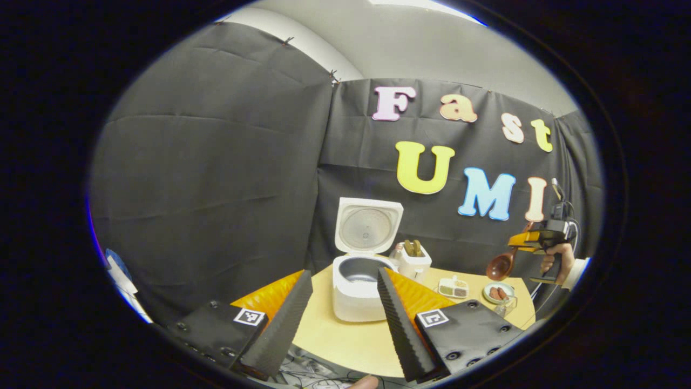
Please tell me whether the spot at (235, 117) or the spot at (297, 153) is farther from the camera.
Answer: The spot at (297, 153).
Give the 3D distance separating the spot at (330, 325) and the spot at (400, 224). Give it in inches.
Answer: 30.5 inches.
How far is the spot at (330, 325) from where the picture was taken, in inches?
Answer: 17.0 inches.
what is distance between the spot at (297, 153) and the spot at (235, 117)
Give it in inches.
Answer: 19.7 inches.
